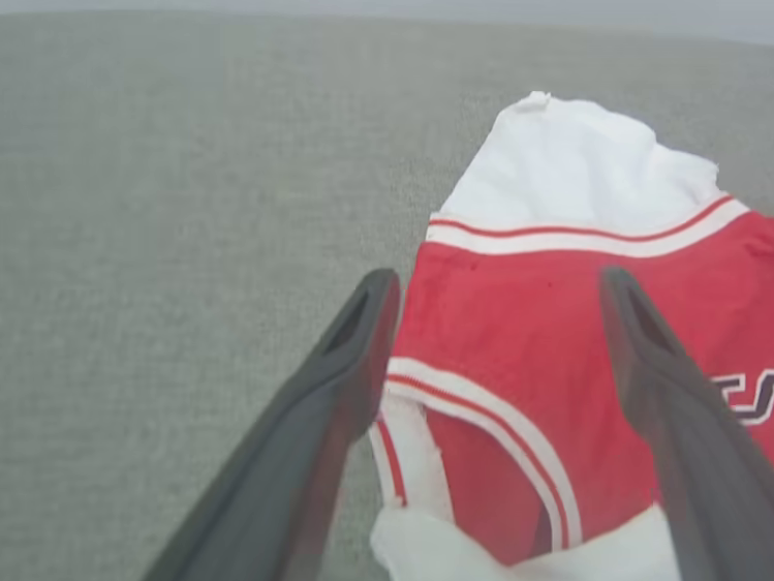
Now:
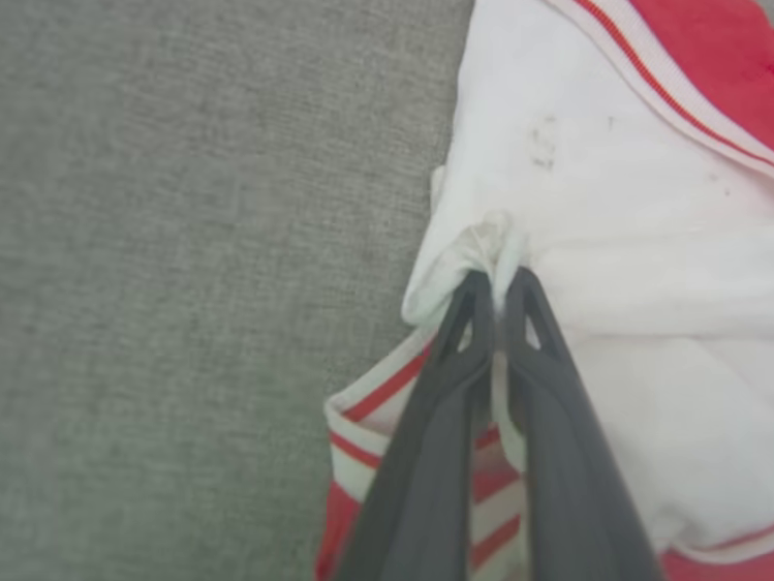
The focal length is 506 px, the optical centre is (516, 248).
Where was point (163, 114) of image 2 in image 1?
out of view
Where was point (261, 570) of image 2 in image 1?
out of view
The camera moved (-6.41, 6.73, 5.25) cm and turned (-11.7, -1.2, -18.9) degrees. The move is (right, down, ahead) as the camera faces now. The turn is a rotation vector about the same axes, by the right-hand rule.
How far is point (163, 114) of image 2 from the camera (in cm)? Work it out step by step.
Match in image 1: out of view, so can't triangulate
Estimated depth: about 11.8 cm
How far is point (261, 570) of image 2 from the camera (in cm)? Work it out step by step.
Match in image 1: out of view, so can't triangulate
Estimated depth: about 10.5 cm
